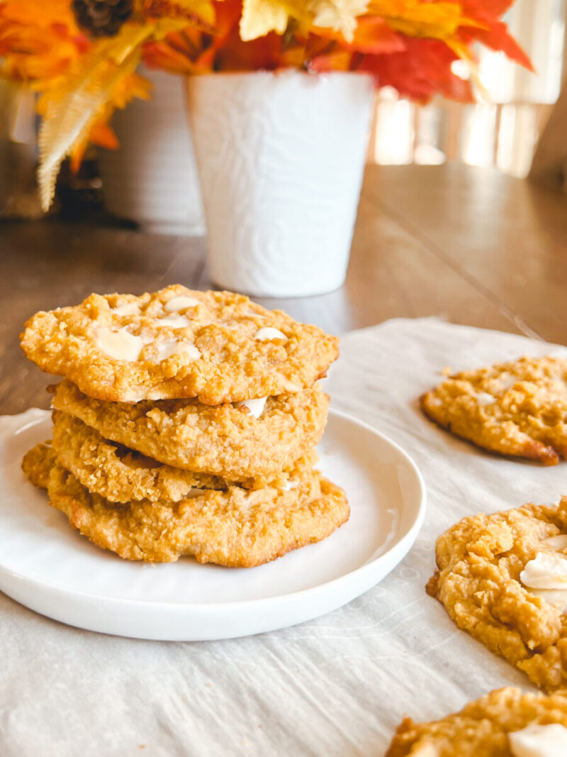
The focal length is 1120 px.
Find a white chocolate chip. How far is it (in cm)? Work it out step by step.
Pixel: (120, 343)
Edges: (96, 335), (140, 351)
Size in pixels = sqrt((140 - 96)^2 + (351 - 335)^2) = 47 px
Physical size ≈ 1.4 cm
Distance = focal length * physical size / size in pixels = 1120 * 1.4 / 47 = 33.4 cm
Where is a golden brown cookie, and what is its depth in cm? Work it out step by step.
Pixel: (205, 520)
Edges: (51, 501), (343, 522)
Size in pixels = sqrt((343 - 51)^2 + (522 - 501)^2) = 293 px
Physical size ≈ 8.6 cm
Distance = focal length * physical size / size in pixels = 1120 * 8.6 / 293 = 32.9 cm
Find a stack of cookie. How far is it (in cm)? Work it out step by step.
Pixel: (185, 426)
Edges: (22, 345), (346, 506)
Size in pixels = sqrt((346 - 22)^2 + (506 - 345)^2) = 362 px
Physical size ≈ 10.8 cm
Distance = focal length * physical size / size in pixels = 1120 * 10.8 / 362 = 33.4 cm
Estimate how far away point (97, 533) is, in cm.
32.7
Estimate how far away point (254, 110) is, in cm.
49.4
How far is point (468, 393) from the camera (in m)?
0.435
